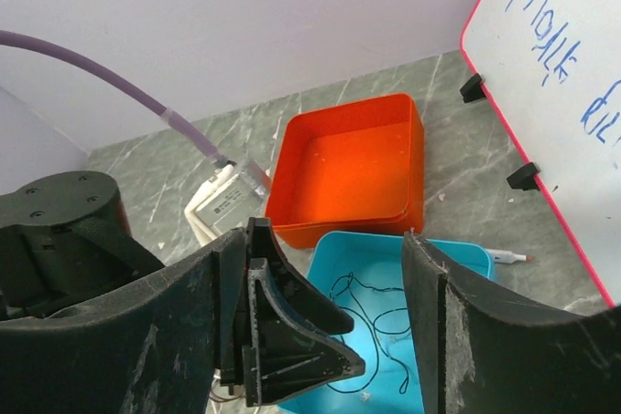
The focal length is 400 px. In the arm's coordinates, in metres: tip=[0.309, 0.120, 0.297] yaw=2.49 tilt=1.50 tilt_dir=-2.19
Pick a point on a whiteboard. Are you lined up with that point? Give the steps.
Whiteboard: at (589, 51)
Going straight down, the gripper lands at: (452, 381)
Error right in the image: about 0.181 m
Error up in the image: about 0.236 m
Image right, in the arm's axes = (cos(yaw), sin(yaw)) = (cos(2.49), sin(2.49)) = (-0.795, 0.606)
Image up, in the arm's axes = (-sin(yaw), cos(yaw)) = (-0.606, -0.795)
Move = error right * image right + error up * image up = 0.181 * (-0.795, 0.606) + 0.236 * (-0.606, -0.795) = (-0.287, -0.078) m
Target = tip + move = (0.309, 0.120) + (-0.287, -0.078) = (0.022, 0.042) m
Distance to move = sqrt((-0.287)^2 + (-0.078)^2) = 0.297 m
Lined up (within 0.02 m)? 0.297 >= 0.02, so no
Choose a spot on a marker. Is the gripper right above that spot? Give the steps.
Marker: at (502, 256)
Going straight down, the gripper lands at: (452, 381)
Error right in the image: about 0.070 m
Error up in the image: about 0.110 m
Image right, in the arm's axes = (cos(yaw), sin(yaw)) = (cos(2.49), sin(2.49)) = (-0.795, 0.606)
Image up, in the arm's axes = (-sin(yaw), cos(yaw)) = (-0.606, -0.795)
Move = error right * image right + error up * image up = 0.070 * (-0.795, 0.606) + 0.110 * (-0.606, -0.795) = (-0.122, -0.045) m
Target = tip + move = (0.309, 0.120) + (-0.122, -0.045) = (0.187, 0.075) m
Distance to move = sqrt((-0.122)^2 + (-0.045)^2) = 0.130 m
Lined up (within 0.02 m)? 0.130 >= 0.02, so no
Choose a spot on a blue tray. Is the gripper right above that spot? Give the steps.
Blue tray: at (357, 253)
Going straight down, the gripper lands at: (452, 381)
Error right in the image: about -0.087 m
Error up in the image: about 0.145 m
Image right, in the arm's axes = (cos(yaw), sin(yaw)) = (cos(2.49), sin(2.49)) = (-0.795, 0.606)
Image up, in the arm's axes = (-sin(yaw), cos(yaw)) = (-0.606, -0.795)
Move = error right * image right + error up * image up = -0.087 * (-0.795, 0.606) + 0.145 * (-0.606, -0.795) = (-0.019, -0.168) m
Target = tip + move = (0.309, 0.120) + (-0.019, -0.168) = (0.290, -0.048) m
Distance to move = sqrt((-0.019)^2 + (-0.168)^2) = 0.169 m
Lined up (within 0.02 m)? 0.169 >= 0.02, so no
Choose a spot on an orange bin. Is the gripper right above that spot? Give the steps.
Orange bin: at (347, 186)
Going straight down, the gripper lands at: (452, 381)
Error right in the image: about -0.098 m
Error up in the image: about 0.247 m
Image right, in the arm's axes = (cos(yaw), sin(yaw)) = (cos(2.49), sin(2.49)) = (-0.795, 0.606)
Image up, in the arm's axes = (-sin(yaw), cos(yaw)) = (-0.606, -0.795)
Move = error right * image right + error up * image up = -0.098 * (-0.795, 0.606) + 0.247 * (-0.606, -0.795) = (-0.072, -0.256) m
Target = tip + move = (0.309, 0.120) + (-0.072, -0.256) = (0.237, -0.136) m
Distance to move = sqrt((-0.072)^2 + (-0.256)^2) = 0.266 m
Lined up (within 0.02 m)? 0.266 >= 0.02, so no
